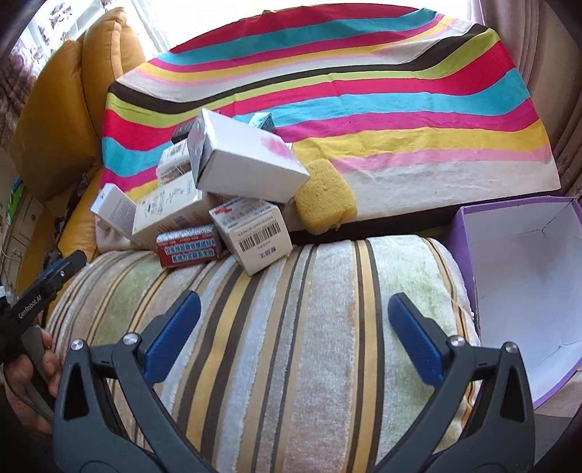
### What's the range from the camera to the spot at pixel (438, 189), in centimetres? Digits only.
19.9

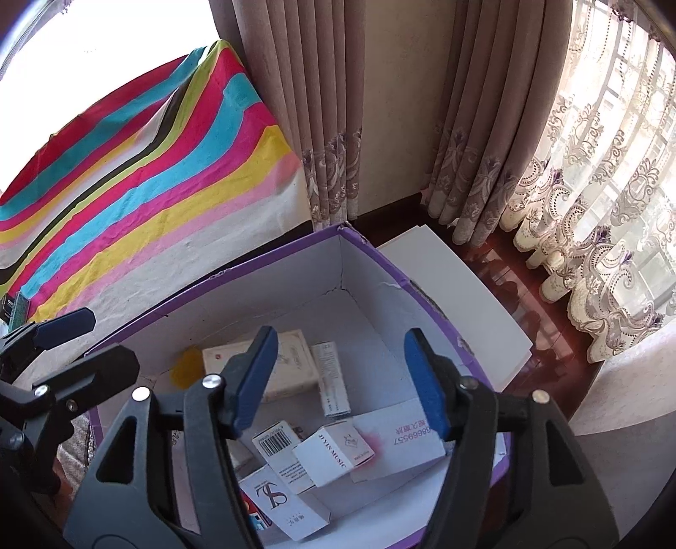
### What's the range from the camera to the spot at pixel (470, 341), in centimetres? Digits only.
27.7

